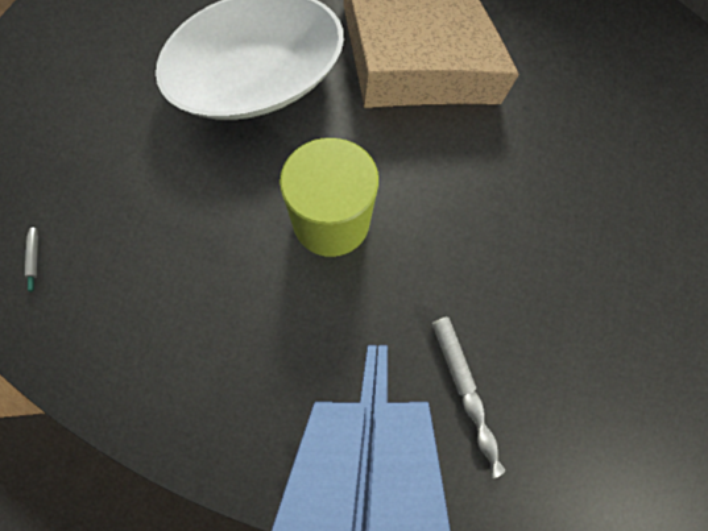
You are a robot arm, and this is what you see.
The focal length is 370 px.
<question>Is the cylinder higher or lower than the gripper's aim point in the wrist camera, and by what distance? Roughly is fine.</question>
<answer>Approximately 6cm up.</answer>
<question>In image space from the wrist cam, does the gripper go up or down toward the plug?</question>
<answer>Camera frame says up.</answer>
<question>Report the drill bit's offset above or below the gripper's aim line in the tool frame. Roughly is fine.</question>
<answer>It's 4cm down.</answer>
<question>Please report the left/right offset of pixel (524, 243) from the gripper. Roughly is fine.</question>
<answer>It comes to 9cm to the right.</answer>
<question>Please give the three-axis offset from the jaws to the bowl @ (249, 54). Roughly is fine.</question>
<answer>The bowl is 10cm to the left, 18cm up and 13cm forward.</answer>
